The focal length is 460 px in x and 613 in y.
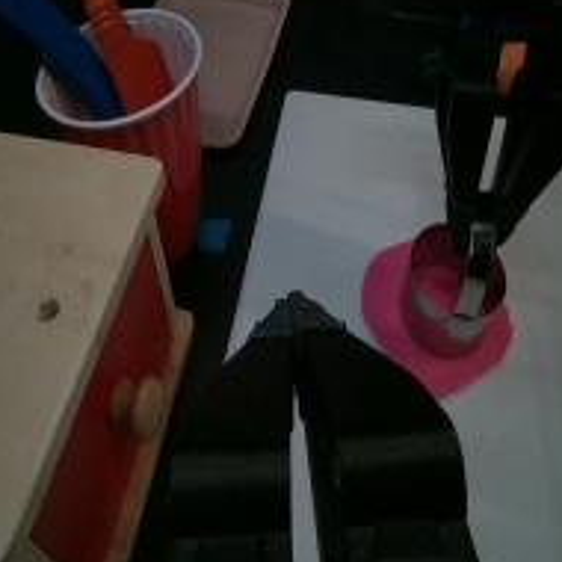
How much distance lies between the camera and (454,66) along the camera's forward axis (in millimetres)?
197

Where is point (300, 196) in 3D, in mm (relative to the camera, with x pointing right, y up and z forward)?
(15, 49, 356)

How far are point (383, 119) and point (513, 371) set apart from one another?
0.637ft

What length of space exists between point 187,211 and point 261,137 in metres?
0.11

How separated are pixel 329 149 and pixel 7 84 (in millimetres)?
329

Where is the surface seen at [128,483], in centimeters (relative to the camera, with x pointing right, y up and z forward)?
(-7.9, -7.9, 24.3)

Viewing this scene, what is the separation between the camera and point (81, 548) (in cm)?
19.8

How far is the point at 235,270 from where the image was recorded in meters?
0.32

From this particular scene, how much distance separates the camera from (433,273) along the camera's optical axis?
26.7cm

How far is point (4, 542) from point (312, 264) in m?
0.22

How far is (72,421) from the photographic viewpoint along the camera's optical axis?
178 mm

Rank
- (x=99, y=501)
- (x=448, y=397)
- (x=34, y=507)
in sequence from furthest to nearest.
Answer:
(x=448, y=397) > (x=99, y=501) > (x=34, y=507)

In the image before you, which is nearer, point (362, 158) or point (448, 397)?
point (448, 397)

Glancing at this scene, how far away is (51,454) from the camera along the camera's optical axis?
15.6cm

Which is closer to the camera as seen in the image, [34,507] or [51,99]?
[34,507]

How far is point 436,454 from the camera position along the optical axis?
0.07 m

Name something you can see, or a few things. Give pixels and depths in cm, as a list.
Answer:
- blue toy knife [25,7]: 23.8 cm
- white cutting board [557,309]: 30.0 cm

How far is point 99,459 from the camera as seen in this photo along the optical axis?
20.5 cm
